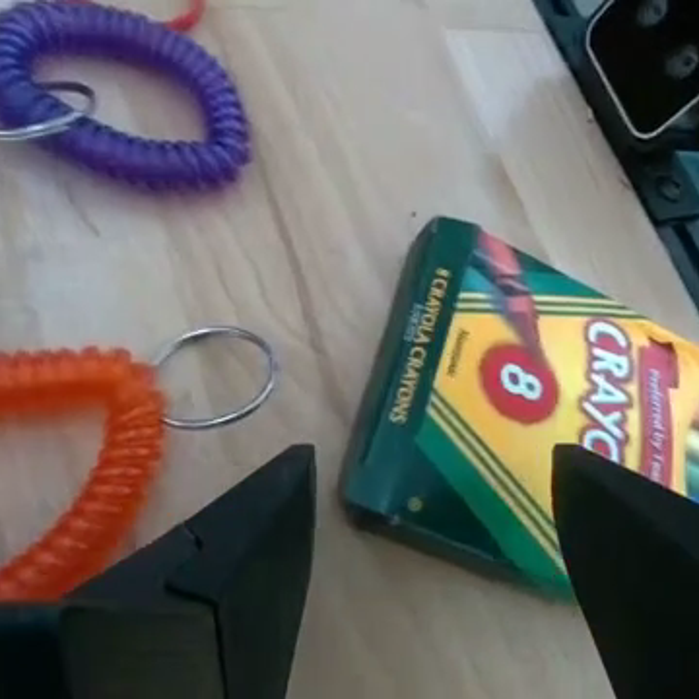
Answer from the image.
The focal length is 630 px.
> Shift the hand to face the purple coil at <39, 28>: how much over and up or down (millimeters)? Number only. Positive means left and up.
[79, 75]
> Along the approach axis, how far is the purple coil at <39, 28> ahead of the jaws (millimeters)? Number only.
48
